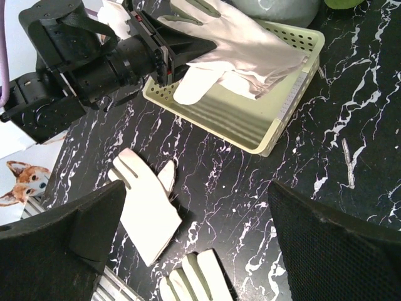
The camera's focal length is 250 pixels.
Is the fingertip distance to the basket near (285, 119) shorter than 20 cm? Answer: No
